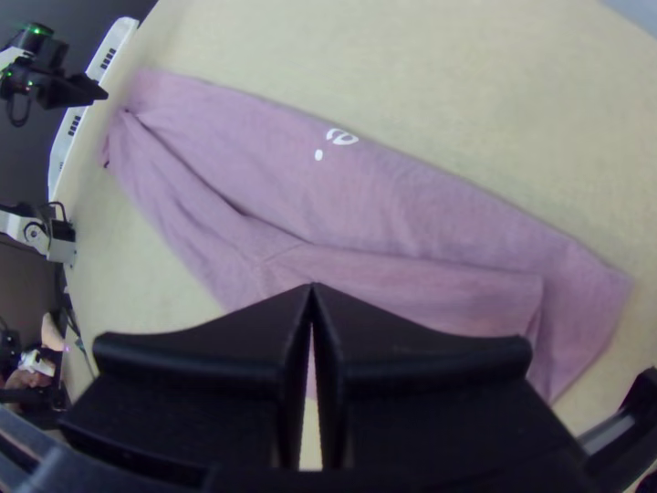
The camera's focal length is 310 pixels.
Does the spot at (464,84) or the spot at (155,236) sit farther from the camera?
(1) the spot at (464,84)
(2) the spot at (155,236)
2
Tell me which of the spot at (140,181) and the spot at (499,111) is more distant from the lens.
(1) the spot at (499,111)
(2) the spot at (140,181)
2
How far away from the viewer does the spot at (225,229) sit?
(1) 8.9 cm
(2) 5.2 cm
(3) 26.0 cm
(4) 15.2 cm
3
